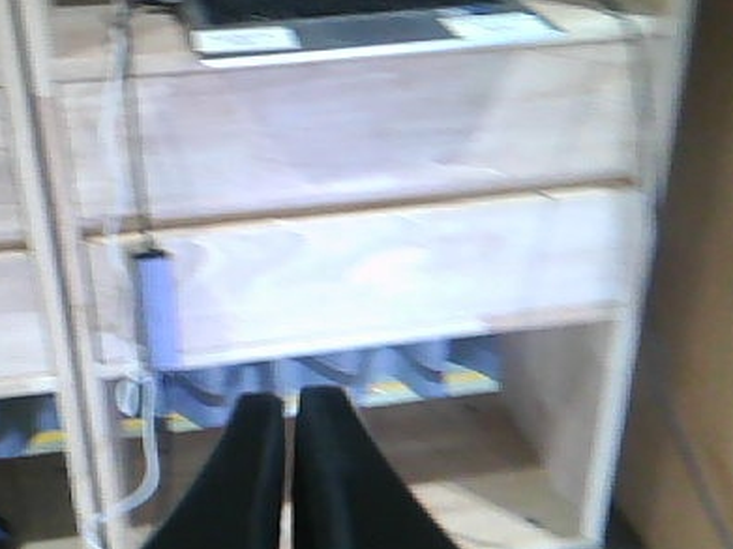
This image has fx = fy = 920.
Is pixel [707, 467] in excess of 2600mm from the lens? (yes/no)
no

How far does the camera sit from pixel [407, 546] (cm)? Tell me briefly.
The camera is separated from pixel [407, 546] by 8.3cm.

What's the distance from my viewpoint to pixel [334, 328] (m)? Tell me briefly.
From the lens, pixel [334, 328] is about 0.882m away.

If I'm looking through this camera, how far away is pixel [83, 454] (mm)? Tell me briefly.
Along the camera's viewing axis, pixel [83, 454] is 877mm out.

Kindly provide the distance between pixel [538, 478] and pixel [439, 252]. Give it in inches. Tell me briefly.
The segment joining pixel [538, 478] and pixel [439, 252] has a length of 18.6in.

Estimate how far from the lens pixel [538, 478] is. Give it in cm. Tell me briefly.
Pixel [538, 478] is at a depth of 121.8cm.

